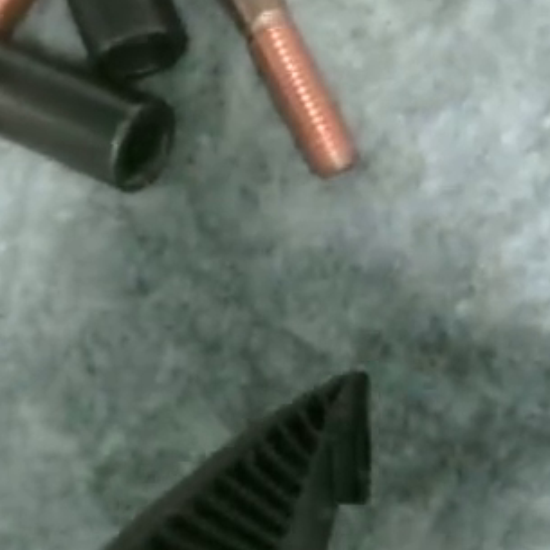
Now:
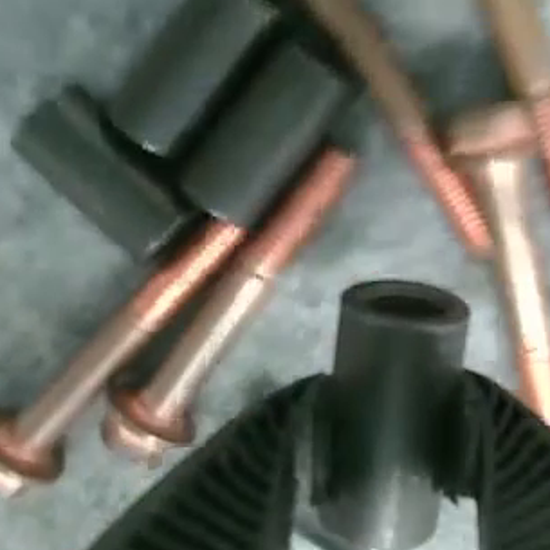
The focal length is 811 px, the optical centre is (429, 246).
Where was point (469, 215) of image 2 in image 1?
out of view
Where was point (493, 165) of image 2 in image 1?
out of view
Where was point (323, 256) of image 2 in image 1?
[51, 7]
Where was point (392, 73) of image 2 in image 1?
out of view
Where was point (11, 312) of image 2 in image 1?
out of view
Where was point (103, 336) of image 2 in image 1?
out of view
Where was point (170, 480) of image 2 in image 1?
on the gripper
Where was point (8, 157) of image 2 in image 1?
out of view
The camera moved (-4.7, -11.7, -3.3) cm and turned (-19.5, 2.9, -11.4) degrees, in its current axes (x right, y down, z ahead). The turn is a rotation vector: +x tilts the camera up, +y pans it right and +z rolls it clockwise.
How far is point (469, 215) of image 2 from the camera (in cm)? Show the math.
In image 1: out of view, so can't triangulate
Depth ≈ 15.6 cm
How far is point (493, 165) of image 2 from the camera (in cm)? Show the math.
In image 1: out of view, so can't triangulate
Depth ≈ 14.6 cm
